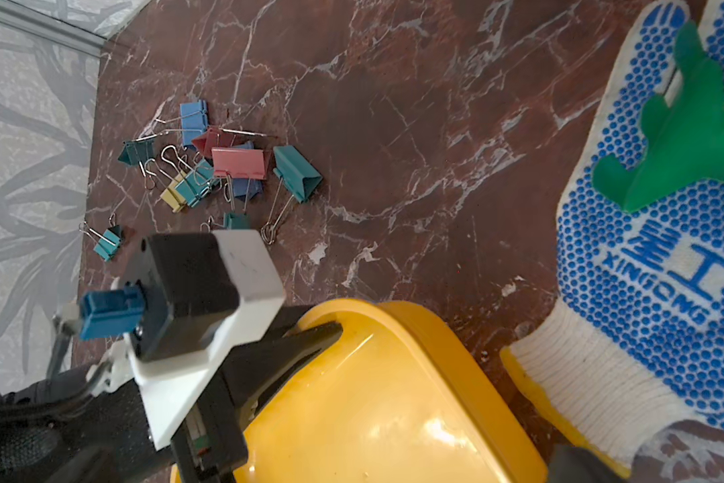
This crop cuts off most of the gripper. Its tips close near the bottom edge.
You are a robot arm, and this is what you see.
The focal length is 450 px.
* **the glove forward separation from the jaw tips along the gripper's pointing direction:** 10 cm
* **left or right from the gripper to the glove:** Right
